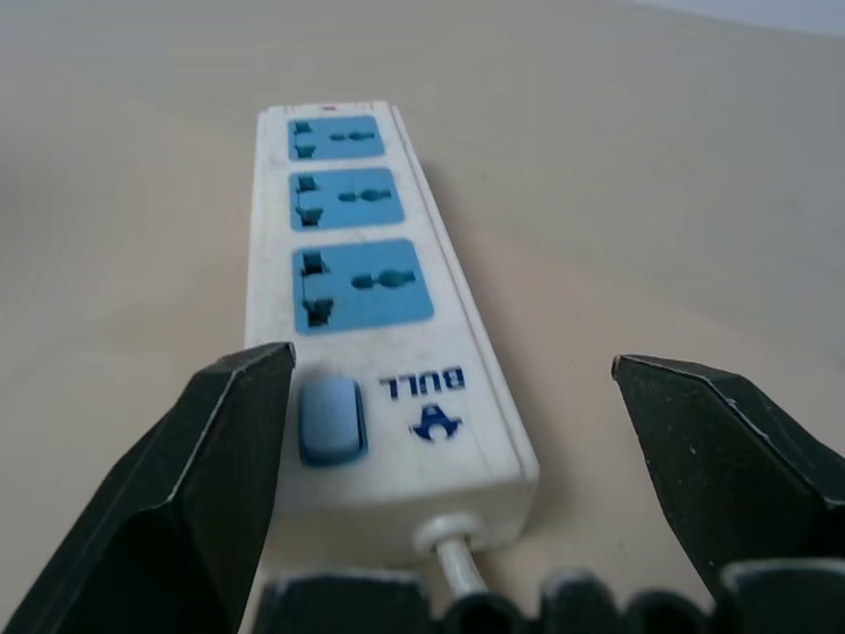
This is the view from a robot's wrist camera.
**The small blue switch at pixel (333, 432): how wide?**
Probably around 1.3 cm.

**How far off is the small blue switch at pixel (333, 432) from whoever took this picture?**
It's 9.6 cm away.

